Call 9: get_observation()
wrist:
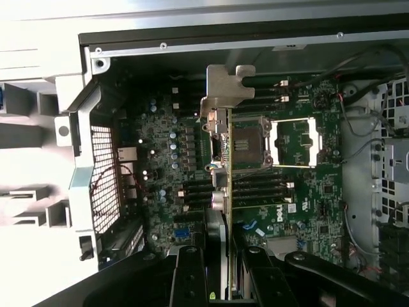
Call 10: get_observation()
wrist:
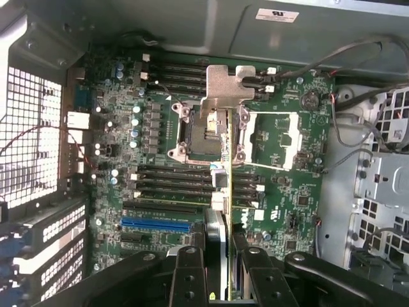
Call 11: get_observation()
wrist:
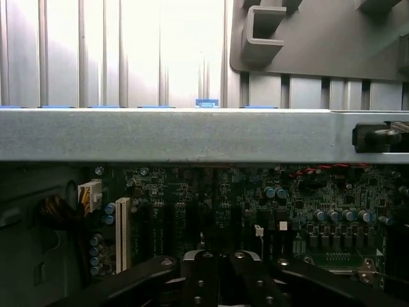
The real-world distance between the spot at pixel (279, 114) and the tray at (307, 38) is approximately 7.9 in.
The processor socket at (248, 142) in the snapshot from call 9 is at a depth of 13.6 in.
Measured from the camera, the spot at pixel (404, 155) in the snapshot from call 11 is 3.1 in away.
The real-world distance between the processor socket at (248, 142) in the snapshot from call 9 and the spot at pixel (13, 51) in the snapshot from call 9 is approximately 13.9 in.
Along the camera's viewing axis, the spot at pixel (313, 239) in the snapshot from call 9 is 14.2 in out.
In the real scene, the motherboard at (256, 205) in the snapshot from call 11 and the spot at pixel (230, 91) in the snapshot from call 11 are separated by 4.3 in, point to point.
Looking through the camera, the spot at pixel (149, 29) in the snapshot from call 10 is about 9.9 in away.
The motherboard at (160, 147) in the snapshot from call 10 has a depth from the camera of 12.0 in.
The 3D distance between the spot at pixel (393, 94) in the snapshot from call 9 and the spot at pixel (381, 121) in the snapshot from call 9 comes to 1.5 in.
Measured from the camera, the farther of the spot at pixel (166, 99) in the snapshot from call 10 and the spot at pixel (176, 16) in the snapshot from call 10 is the spot at pixel (166, 99) in the snapshot from call 10.
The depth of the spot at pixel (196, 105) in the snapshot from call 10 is 11.8 in.
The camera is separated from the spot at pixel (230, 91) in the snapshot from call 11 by 9.5 in.
